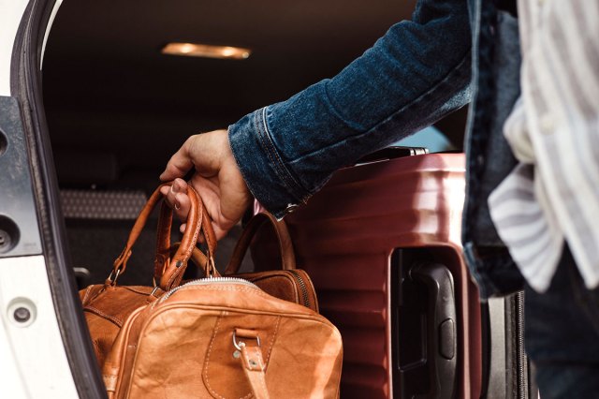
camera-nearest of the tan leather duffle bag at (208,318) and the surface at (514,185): the surface at (514,185)
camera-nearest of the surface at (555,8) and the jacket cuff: the surface at (555,8)
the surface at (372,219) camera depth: 4.9 ft
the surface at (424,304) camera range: 4.9 ft
